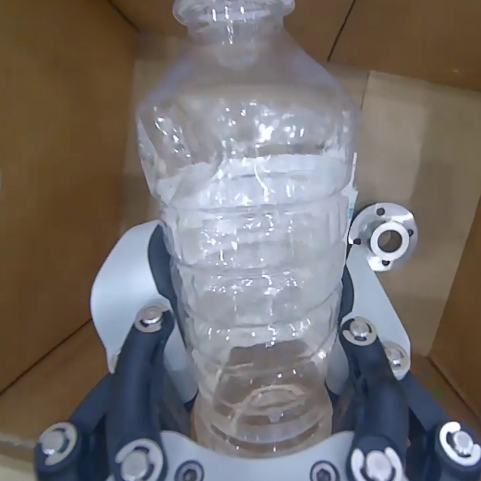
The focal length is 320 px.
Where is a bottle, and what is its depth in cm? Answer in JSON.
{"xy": [247, 130], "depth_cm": 7.7}
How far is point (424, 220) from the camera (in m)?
0.261
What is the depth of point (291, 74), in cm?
8.0
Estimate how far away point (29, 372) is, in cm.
18.7
